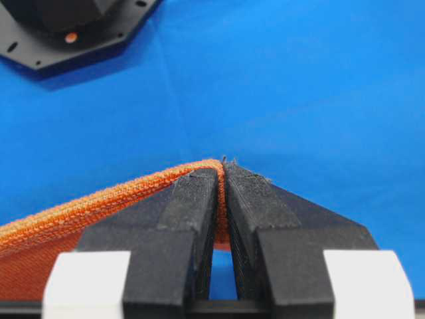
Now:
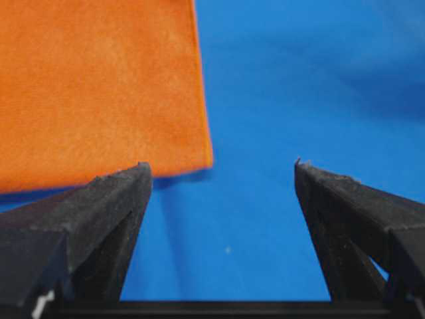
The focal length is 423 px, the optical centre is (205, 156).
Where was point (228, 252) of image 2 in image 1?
out of view
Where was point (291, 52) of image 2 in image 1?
out of view
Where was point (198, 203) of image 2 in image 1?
out of view
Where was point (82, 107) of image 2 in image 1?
out of view
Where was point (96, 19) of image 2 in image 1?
out of view
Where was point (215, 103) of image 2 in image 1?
out of view
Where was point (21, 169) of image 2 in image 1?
out of view
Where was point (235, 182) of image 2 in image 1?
out of view
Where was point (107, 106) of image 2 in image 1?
out of view
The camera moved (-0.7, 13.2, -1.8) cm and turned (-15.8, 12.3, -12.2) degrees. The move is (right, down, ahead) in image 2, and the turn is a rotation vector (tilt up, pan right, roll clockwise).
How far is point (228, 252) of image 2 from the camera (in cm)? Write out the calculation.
In image 1: out of view, so can't triangulate
Depth by eye ~ 28.1 cm
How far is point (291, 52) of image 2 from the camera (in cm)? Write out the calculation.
In image 1: out of view, so can't triangulate
Depth by eye ~ 31.2 cm
